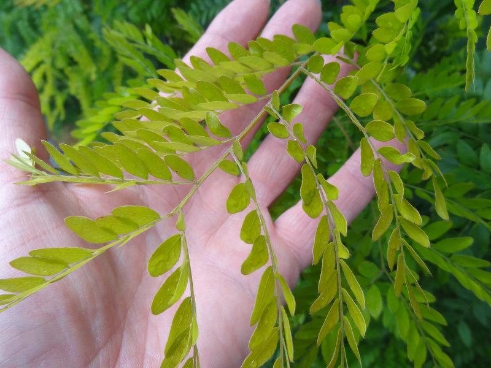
Work out how far the yellow-green leaf @ (165, 256) is from the small oval leaflet @ (62, 254). A rough figure will do. Answer: Around 0.04 m.
From the camera, how far is the small oval leaflet @ (62, 254)? A rough figure will do. Answer: Around 0.25 m.
Report the depth value at the yellow-green leaf @ (165, 256). A rough figure will do. Answer: Around 0.26 m.
